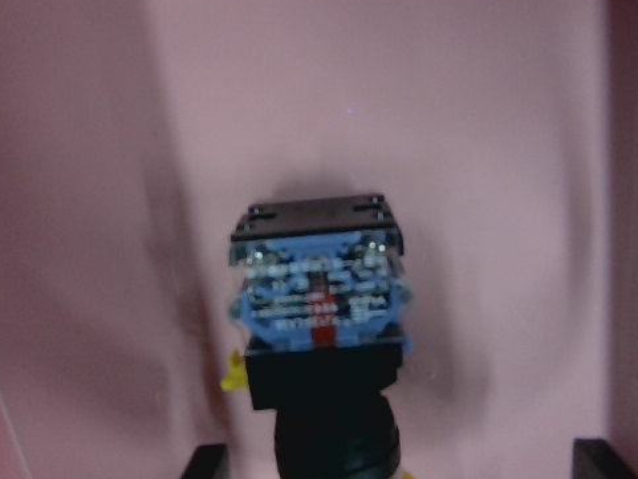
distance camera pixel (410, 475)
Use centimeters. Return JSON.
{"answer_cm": 15.5}

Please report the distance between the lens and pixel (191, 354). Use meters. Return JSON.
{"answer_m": 0.159}

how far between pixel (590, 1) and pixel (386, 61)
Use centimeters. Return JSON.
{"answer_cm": 4.6}

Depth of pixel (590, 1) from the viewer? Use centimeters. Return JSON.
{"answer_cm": 13.1}

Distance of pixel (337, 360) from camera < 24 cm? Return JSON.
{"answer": true}

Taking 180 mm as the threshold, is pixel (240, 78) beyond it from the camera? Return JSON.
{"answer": false}

